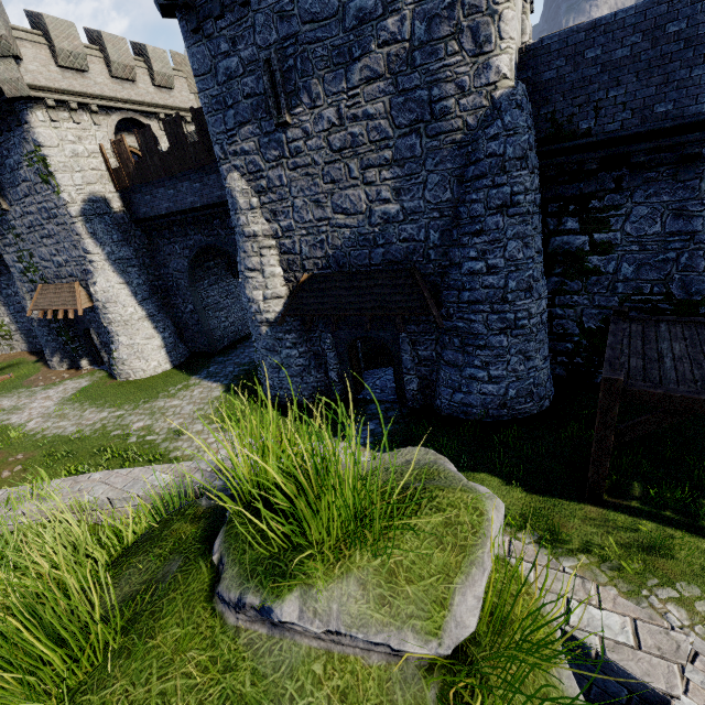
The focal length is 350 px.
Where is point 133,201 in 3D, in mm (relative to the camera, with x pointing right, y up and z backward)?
(-11970, 8292, -19297)

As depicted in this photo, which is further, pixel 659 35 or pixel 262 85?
pixel 262 85

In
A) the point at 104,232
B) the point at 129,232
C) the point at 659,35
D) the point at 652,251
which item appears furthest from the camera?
the point at 129,232

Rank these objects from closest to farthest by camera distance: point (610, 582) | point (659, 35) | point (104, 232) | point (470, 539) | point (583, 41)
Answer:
point (470, 539) → point (610, 582) → point (659, 35) → point (583, 41) → point (104, 232)

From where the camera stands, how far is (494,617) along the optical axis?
2045 millimetres

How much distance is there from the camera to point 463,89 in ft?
29.1

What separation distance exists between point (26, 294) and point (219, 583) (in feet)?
97.8

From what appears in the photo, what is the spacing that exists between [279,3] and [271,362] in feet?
37.5

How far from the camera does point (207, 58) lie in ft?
37.1

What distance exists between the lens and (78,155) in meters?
17.6

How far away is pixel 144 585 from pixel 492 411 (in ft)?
34.4

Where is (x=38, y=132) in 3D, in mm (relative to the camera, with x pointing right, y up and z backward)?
(-14526, 10150, -16281)

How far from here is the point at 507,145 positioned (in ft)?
28.8

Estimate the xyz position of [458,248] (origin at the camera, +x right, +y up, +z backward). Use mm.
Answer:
(3126, 3062, -10367)

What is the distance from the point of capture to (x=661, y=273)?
9891 millimetres

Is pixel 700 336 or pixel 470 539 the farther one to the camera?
pixel 700 336

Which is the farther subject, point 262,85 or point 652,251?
point 262,85

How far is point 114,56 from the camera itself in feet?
58.9

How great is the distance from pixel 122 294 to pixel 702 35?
2361 cm

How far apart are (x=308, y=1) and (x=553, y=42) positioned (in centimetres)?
646

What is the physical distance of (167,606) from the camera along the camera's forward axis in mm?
2180

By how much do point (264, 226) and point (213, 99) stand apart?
14.0 ft

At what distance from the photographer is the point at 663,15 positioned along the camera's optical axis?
25.2 ft
